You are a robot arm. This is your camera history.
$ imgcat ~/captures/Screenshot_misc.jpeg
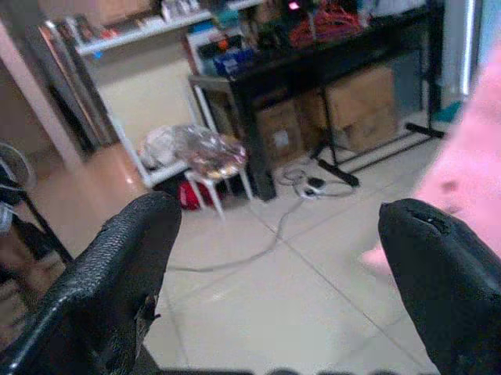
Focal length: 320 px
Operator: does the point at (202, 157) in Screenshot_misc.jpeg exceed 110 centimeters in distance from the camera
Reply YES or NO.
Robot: YES
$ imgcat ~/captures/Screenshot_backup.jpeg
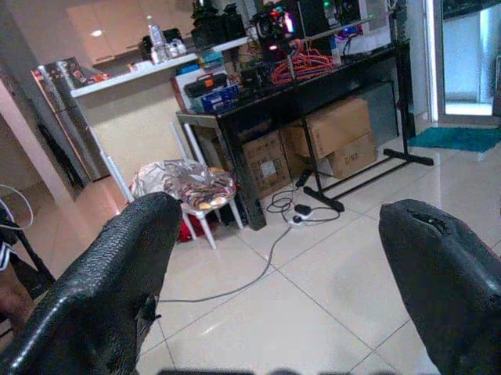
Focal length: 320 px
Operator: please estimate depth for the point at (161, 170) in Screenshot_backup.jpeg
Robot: about 190.8 centimeters
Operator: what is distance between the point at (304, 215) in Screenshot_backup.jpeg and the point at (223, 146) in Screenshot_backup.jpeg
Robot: about 55.6 centimeters
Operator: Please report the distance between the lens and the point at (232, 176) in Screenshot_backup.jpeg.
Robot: about 171.4 centimeters
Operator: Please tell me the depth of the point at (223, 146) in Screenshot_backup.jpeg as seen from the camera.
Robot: about 161.5 centimeters
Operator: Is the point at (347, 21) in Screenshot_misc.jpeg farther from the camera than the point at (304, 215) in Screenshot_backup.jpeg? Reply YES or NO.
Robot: NO
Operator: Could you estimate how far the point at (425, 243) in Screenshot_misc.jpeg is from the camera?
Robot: about 7.8 centimeters
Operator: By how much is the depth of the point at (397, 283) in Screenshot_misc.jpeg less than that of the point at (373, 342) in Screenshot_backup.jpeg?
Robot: 94.0 centimeters
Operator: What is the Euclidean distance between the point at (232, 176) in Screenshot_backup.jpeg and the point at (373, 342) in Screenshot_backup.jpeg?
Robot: about 101.3 centimeters
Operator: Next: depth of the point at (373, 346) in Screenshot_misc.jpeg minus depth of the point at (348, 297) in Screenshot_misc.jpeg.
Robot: about -15.1 centimeters
